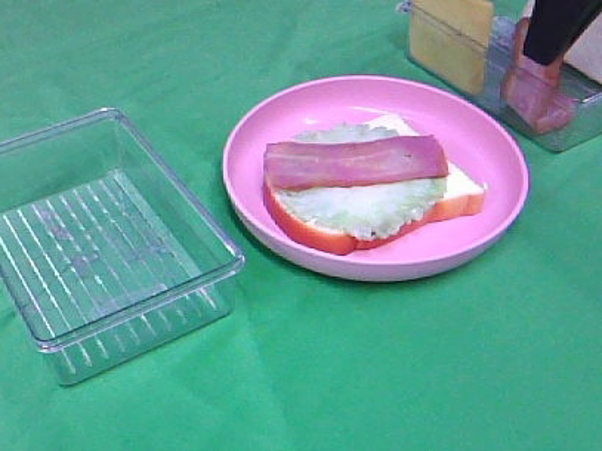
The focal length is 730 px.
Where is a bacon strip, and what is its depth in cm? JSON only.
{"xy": [295, 166], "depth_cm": 51.3}
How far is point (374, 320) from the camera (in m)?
0.46
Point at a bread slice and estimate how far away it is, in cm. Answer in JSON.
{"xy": [463, 198], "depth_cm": 50.5}
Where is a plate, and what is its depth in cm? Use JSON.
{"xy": [479, 147], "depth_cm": 54.4}
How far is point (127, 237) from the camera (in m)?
0.52
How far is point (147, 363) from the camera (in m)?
0.45
